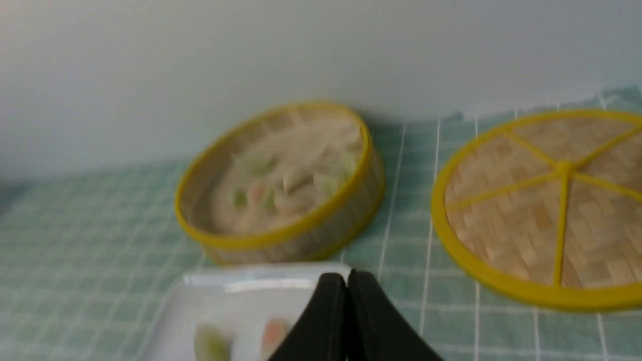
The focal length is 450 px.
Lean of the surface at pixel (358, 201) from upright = 1 degree
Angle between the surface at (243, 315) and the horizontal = 2 degrees
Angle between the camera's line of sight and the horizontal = 39 degrees
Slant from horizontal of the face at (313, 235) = 89 degrees
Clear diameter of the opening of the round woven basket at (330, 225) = 24.9 cm
